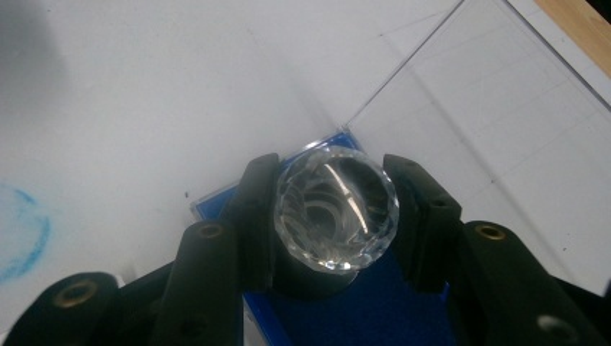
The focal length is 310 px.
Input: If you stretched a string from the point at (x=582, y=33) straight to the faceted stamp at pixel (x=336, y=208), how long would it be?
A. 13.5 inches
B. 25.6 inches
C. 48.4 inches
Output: A
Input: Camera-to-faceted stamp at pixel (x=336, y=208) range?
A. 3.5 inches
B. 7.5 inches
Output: A
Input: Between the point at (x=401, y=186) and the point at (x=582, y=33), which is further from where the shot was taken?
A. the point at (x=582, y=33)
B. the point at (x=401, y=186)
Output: A
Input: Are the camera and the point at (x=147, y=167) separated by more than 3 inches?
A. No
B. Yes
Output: B
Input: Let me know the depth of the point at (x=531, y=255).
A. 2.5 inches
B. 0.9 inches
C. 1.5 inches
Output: A
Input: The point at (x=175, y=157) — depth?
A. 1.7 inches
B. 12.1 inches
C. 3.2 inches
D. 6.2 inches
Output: D
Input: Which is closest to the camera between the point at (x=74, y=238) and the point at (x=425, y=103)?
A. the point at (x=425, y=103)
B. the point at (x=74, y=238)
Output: B
